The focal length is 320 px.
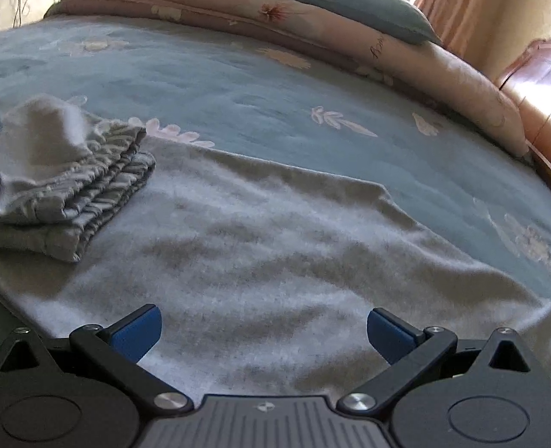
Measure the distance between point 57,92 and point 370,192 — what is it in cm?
43.0

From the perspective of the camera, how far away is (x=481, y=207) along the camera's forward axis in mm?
419

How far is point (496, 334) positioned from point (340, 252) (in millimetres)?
170

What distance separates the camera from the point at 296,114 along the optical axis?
464mm

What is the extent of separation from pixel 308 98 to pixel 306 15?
46.4cm

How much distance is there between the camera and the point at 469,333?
21.5 cm

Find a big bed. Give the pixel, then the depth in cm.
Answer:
(276, 82), 57.2 cm

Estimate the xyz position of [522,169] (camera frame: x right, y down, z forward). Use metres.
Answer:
(0.742, -0.170, 0.740)

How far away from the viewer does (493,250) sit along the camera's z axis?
0.338 meters

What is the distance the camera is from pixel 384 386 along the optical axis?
62 millimetres

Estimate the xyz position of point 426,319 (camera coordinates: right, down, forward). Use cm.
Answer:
(11.6, 7.2, 21.7)

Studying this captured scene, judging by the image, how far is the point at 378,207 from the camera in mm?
306

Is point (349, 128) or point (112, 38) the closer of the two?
point (349, 128)

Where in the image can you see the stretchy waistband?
(113,171)

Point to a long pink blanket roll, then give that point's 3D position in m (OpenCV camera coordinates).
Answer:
(319,26), at (0.131, -0.573, 0.798)

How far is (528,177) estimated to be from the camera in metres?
0.701

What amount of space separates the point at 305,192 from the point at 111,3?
1.180 m

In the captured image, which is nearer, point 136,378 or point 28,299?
point 136,378

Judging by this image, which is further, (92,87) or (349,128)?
(349,128)

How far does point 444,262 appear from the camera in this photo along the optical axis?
264mm
